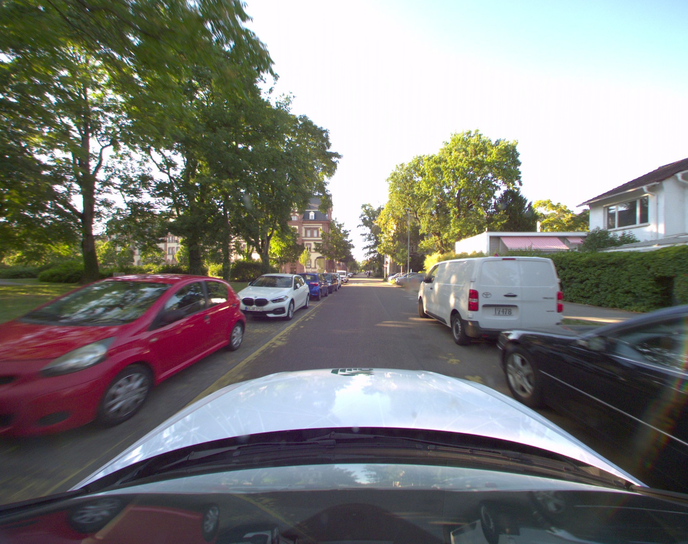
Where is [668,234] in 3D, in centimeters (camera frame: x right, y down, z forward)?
(1566, -172, 1262)

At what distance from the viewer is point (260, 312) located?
7.56 metres

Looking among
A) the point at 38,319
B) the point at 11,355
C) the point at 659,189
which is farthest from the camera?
the point at 659,189

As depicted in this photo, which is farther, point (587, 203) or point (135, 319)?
point (587, 203)

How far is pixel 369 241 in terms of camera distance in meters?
75.9

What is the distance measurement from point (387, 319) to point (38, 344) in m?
7.40

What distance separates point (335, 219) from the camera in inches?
1382

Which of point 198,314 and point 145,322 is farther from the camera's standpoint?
point 198,314

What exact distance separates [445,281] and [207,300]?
17.1ft

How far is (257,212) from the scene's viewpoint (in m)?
13.9

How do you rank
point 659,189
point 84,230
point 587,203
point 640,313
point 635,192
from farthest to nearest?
point 84,230 → point 587,203 → point 635,192 → point 659,189 → point 640,313

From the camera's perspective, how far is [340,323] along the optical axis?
7880 mm

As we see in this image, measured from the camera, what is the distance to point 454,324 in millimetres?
5807

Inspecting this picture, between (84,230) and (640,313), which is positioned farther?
(84,230)

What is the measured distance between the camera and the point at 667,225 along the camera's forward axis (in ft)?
41.4

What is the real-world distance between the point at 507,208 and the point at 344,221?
2628cm

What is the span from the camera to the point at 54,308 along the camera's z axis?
10.1 feet

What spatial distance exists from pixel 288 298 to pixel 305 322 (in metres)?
0.95

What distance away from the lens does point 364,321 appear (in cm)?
807

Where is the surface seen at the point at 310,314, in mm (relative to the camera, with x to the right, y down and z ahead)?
(-1423, 1598, 9454)

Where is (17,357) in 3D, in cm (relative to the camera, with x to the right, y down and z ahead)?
(-290, 75, 225)

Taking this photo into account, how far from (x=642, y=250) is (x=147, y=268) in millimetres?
77215

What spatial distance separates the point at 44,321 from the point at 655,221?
70.3ft
